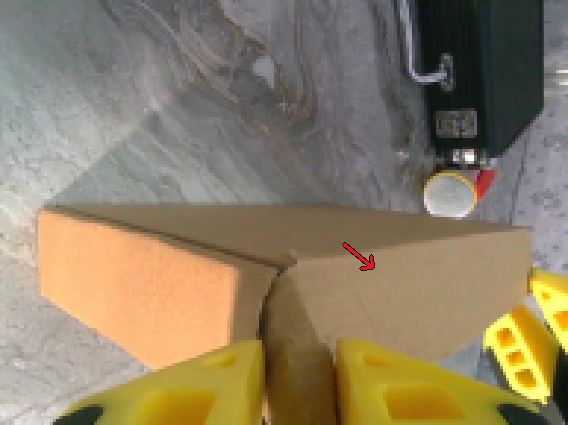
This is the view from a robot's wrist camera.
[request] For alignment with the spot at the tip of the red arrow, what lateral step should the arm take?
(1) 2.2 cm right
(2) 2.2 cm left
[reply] (1)
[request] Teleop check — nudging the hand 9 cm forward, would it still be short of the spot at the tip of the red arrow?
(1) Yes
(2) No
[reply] (2)
